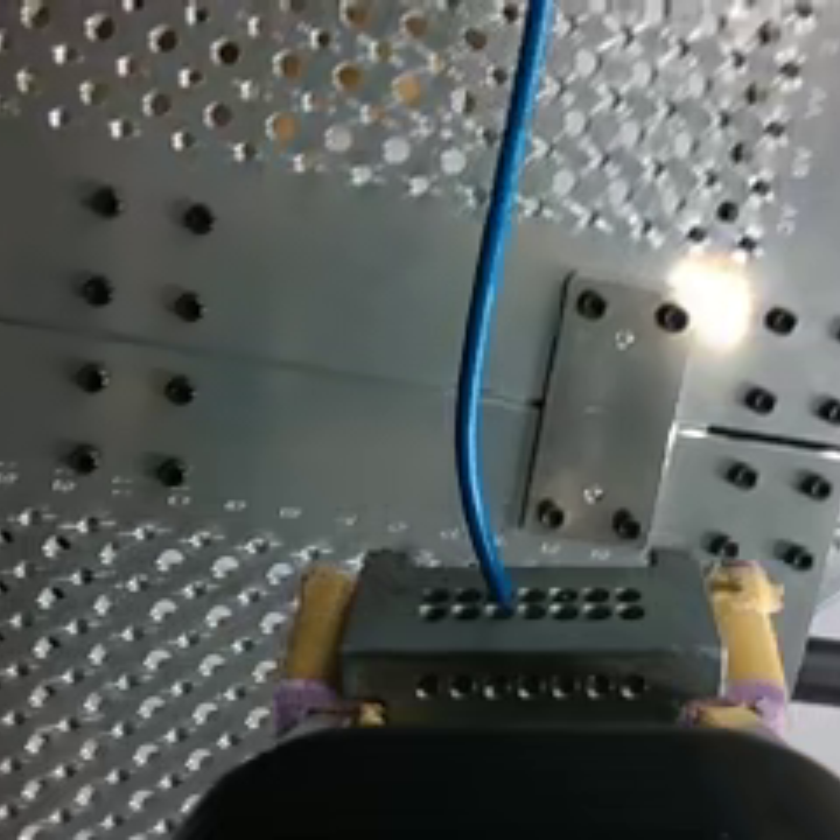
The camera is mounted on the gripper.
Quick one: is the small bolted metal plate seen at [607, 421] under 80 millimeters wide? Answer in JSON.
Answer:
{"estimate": true}
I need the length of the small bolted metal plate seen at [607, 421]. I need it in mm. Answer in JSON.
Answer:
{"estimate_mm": 96}
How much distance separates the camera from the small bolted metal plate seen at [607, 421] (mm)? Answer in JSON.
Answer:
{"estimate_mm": 390}
